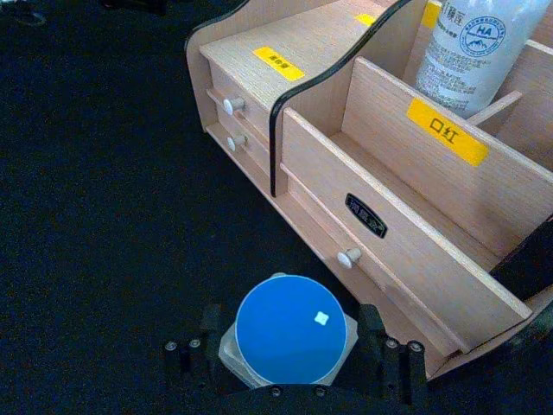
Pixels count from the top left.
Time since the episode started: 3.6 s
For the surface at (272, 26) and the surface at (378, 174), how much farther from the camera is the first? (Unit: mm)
It's 48 millimetres deeper.
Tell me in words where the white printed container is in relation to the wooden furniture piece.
The white printed container is in an open compartment at the back of the wooden organizer.
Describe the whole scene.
A light wooden organizer with small drawers, white knobs and yellow labels sits on a dark surface, with a white printed bottle in one of its compartments. At the bottom of the view, a round blue object is between the black fingers of a gripper.
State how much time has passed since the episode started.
3.6 seconds have passed since the episode started.
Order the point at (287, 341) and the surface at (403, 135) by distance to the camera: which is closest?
Going with the point at (287, 341).
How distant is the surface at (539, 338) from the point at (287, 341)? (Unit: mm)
It's about 99 millimetres.
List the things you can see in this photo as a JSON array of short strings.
["wooden desktop organizer with drawers", "white bottle with printed label", "yellow labels", "white drawer knobs", "round blue object", "black gripper", "dark surface"]
